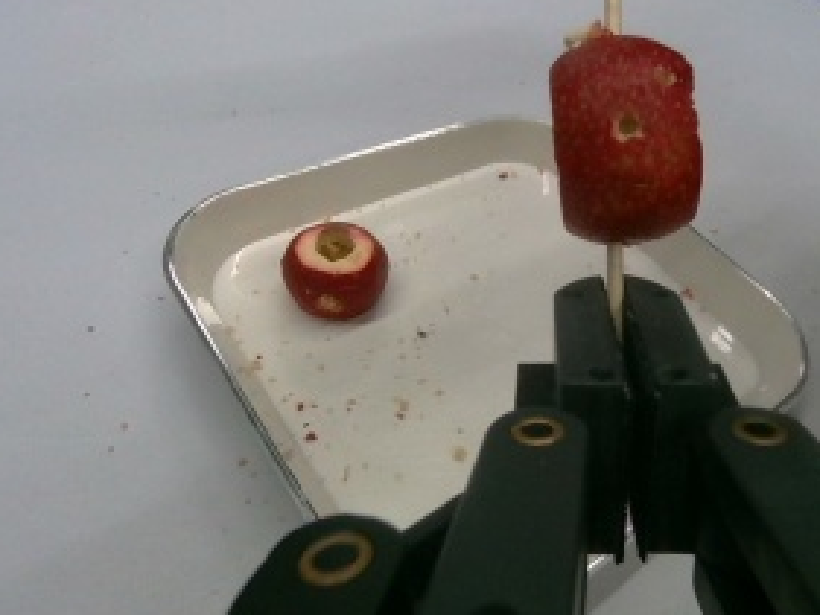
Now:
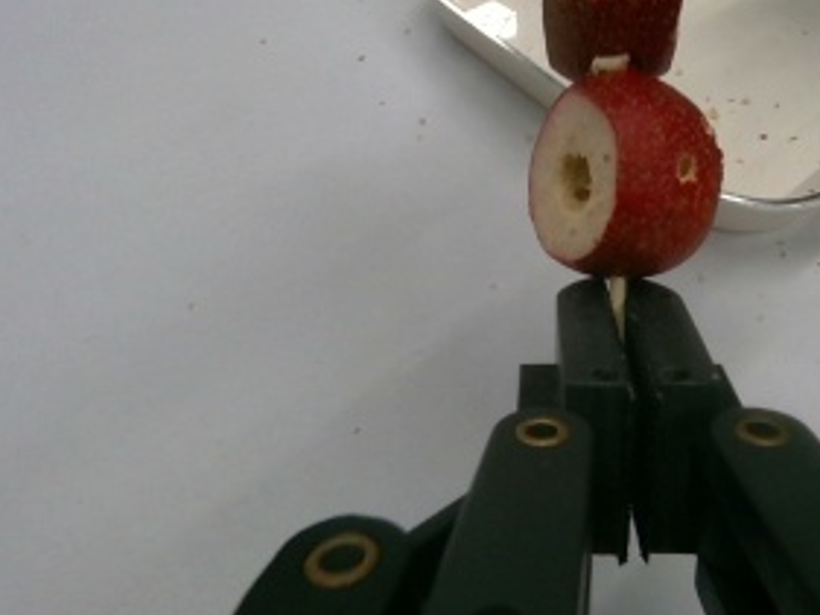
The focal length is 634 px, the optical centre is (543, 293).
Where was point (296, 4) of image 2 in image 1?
[48, 248]
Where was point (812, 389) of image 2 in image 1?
out of view
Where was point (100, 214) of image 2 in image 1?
out of view
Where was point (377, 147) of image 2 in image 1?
[52, 459]
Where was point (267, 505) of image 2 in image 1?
out of view
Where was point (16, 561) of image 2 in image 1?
out of view
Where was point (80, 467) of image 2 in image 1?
out of view
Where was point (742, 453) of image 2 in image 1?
on the gripper
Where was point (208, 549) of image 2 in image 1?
out of view
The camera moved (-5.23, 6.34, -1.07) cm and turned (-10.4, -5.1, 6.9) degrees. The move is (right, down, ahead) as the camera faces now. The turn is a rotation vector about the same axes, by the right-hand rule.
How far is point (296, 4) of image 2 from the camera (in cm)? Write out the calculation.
Same point in image 1: (48, 248)
Lens distortion: small
Corrected for the turn = (48, 248) rotated by (10.4, 5.1, -6.9) degrees = (116, 191)
Shift in y = 191 − 4 = 187 px
Pixels from centre = 191 − 293 = -102 px
Depth = (focal length × move down − pixels from centre × move ahead) ÷ shift = (634 × 6.34 − (-102) × (-1.07)) ÷ 187 = (4019.56 − 109.14) ÷ 187 = 3910.42 ÷ 187 = 20.9 cm
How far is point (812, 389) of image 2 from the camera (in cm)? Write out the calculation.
Same point in image 1: out of view, so can't triangulate
Estimated depth ≈ 13.8 cm
